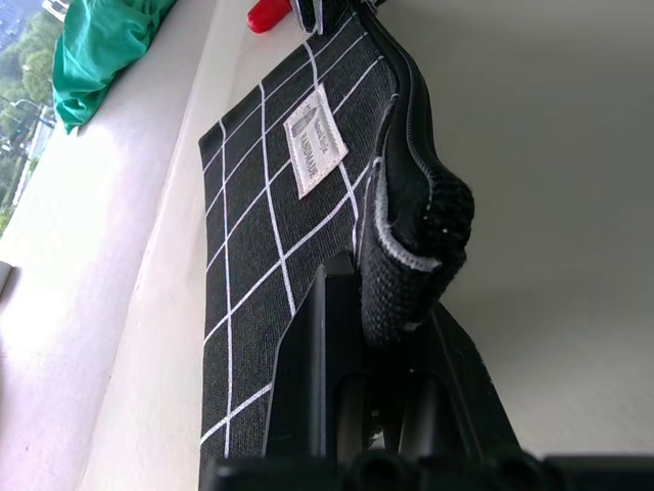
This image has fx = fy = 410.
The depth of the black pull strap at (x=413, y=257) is 6 centimetres.
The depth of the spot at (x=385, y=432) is 7 centimetres.
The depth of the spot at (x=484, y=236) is 10 centimetres.
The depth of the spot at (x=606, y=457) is 5 centimetres.
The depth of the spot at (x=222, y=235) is 17 centimetres.
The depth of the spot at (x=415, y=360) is 6 centimetres.
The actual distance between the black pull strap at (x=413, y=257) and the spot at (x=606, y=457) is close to 3 centimetres.
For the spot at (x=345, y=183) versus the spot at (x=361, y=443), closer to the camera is the spot at (x=361, y=443).
